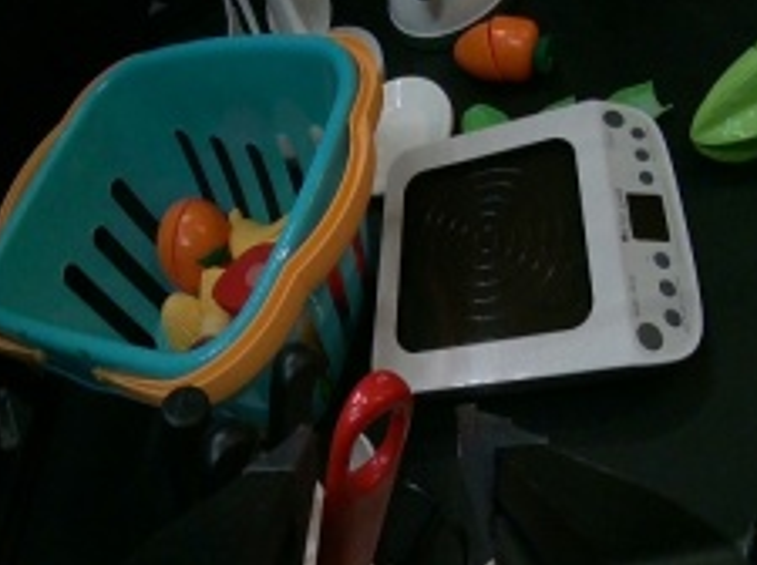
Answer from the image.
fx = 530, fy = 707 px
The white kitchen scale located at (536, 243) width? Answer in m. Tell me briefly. Maybe 0.179 m.
